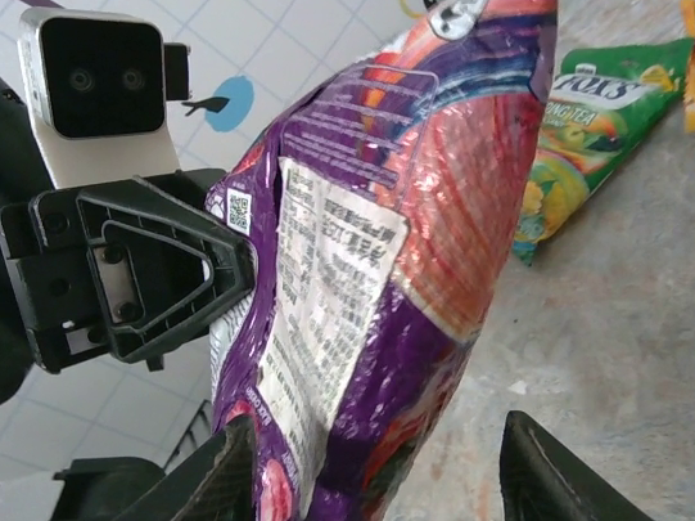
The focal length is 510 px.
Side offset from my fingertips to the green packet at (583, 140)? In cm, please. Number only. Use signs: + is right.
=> 13.3
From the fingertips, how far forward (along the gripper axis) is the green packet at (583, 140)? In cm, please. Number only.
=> 25.4
